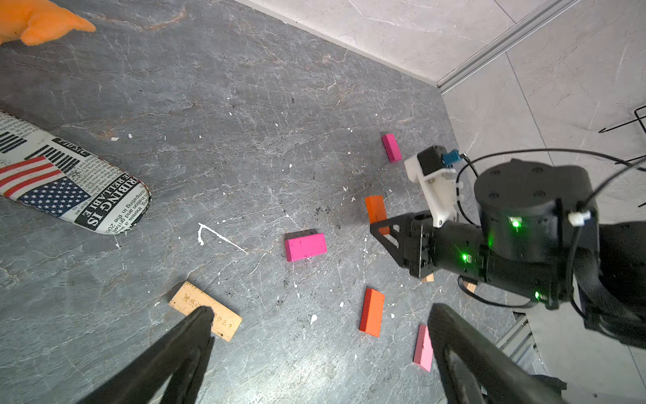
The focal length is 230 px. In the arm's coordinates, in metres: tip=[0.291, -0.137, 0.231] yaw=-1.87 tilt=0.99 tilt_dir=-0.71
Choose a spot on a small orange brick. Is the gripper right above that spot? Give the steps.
Small orange brick: pixel (373, 302)
Going straight down, the gripper lands at: (225, 305)
Offset right in the image ≈ 0.222 m
Offset up in the image ≈ 0.000 m
Image right, in the arm's axes = (cos(yaw), sin(yaw)) = (cos(-1.87), sin(-1.87)) = (-0.295, -0.956)
Image up, in the arm's axes = (-sin(yaw), cos(yaw)) = (0.956, -0.295)
Move = offset right · image right + offset up · image up = 0.222 · (-0.295, -0.956) + 0.000 · (0.956, -0.295) = (-0.065, -0.212) m
Goal = tip + move = (0.291, -0.137) + (-0.065, -0.212) = (0.226, -0.349) m
Distance to move = √((-0.065)² + (-0.212)²) = 0.222 m
Lined up (within 0.02 m)? 0.222 ≥ 0.02, so no
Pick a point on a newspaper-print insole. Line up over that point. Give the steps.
Newspaper-print insole: pixel (55, 177)
Going straight down, the gripper lands at: (225, 305)
Offset right in the image ≈ -0.164 m
Offset up in the image ≈ 0.098 m
Image right, in the arm's axes = (cos(yaw), sin(yaw)) = (cos(-1.87), sin(-1.87)) = (-0.295, -0.956)
Image up, in the arm's axes = (-sin(yaw), cos(yaw)) = (0.956, -0.295)
Move = offset right · image right + offset up · image up = -0.164 · (-0.295, -0.956) + 0.098 · (0.956, -0.295) = (0.142, 0.128) m
Goal = tip + move = (0.291, -0.137) + (0.142, 0.128) = (0.433, -0.009) m
Distance to move = √(0.142² + 0.128²) = 0.191 m
Lined up to begin with (within 0.02 m)? 0.191 ≥ 0.02, so no
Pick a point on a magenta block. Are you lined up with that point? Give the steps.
Magenta block: pixel (303, 247)
Going straight down, the gripper lands at: (225, 305)
Offset right in the image ≈ 0.092 m
Offset up in the image ≈ 0.068 m
Image right, in the arm's axes = (cos(yaw), sin(yaw)) = (cos(-1.87), sin(-1.87)) = (-0.295, -0.956)
Image up, in the arm's axes = (-sin(yaw), cos(yaw)) = (0.956, -0.295)
Move = offset right · image right + offset up · image up = 0.092 · (-0.295, -0.956) + 0.068 · (0.956, -0.295) = (0.038, -0.108) m
Goal = tip + move = (0.291, -0.137) + (0.038, -0.108) = (0.329, -0.245) m
Distance to move = √(0.038² + (-0.108)²) = 0.114 m
Lined up (within 0.02 m)? 0.114 ≥ 0.02, so no
